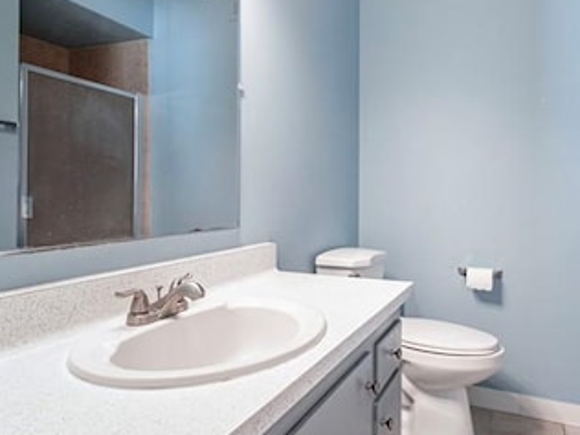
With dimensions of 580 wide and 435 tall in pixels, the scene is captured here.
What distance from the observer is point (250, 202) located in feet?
4.72

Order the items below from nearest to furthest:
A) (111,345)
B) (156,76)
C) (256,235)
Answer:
(111,345) < (156,76) < (256,235)

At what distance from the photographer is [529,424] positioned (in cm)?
181

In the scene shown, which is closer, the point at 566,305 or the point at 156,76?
the point at 156,76

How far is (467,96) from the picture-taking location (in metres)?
1.92

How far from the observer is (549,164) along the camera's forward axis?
1757mm

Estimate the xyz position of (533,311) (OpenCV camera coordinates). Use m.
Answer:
(1.12, 0.43, 1.83)

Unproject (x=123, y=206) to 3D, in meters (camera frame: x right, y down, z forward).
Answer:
(-0.39, -0.03, 1.06)

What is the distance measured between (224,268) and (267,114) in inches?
22.7

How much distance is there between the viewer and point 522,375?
187 cm

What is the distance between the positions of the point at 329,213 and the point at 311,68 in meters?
0.66

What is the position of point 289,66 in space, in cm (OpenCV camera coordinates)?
(1, -59, 160)

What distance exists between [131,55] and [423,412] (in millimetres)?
1605

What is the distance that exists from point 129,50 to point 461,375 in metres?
1.49

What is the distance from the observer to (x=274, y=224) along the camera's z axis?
1.57m

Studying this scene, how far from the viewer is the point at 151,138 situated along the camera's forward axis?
1.12 meters

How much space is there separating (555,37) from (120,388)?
2072 mm

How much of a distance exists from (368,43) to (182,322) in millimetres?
1807

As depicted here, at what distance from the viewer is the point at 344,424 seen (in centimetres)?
84

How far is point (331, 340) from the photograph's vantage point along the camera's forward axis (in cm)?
78

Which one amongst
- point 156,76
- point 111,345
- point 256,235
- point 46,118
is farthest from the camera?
point 256,235

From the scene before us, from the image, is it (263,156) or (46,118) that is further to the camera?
(263,156)
